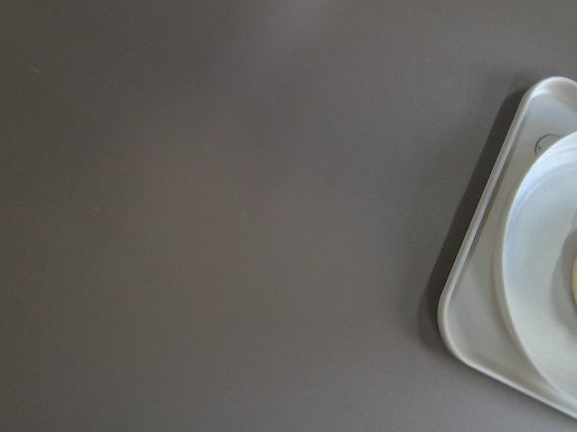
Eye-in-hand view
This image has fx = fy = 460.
lens-to-surface at (286,383) distance = 10.2 in
which nearer the surface at (494,125) or the surface at (83,274) = the surface at (83,274)
camera-to-surface at (66,230) distance = 9.0 in
the surface at (560,380) or the surface at (113,191) in front = the surface at (113,191)
sensor-to-surface at (418,151) distance = 11.5 in
